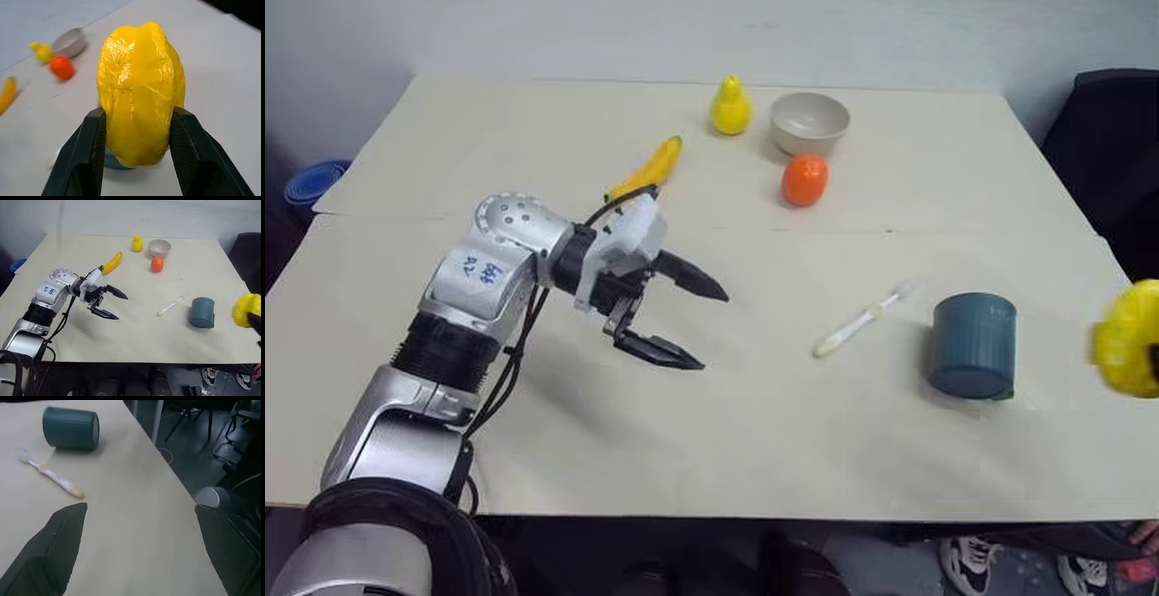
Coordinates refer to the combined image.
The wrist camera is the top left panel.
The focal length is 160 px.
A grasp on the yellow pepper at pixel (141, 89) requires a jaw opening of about 5 cm.
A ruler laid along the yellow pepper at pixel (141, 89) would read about 8 cm.
